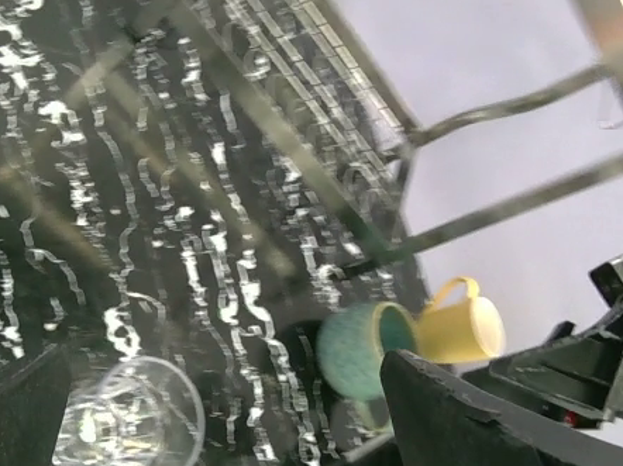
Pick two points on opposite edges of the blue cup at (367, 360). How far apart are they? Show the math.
Physical size: about 10.4 cm
Edge pixels: (367, 303), (367, 400)
Size in the image = 400 - 303 = 97 px
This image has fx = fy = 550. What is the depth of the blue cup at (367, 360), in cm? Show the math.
Distance from the camera = focal length * physical size / size in the image = 550 * 10.4 / 97 = 59.0 cm
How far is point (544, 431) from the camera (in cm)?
8.8
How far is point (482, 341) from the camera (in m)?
0.694
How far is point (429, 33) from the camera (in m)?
0.875
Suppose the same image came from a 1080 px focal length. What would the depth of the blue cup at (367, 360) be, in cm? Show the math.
Distance from the camera = focal length * physical size / size in the image = 1080 * 10.4 / 97 = 115.8 cm
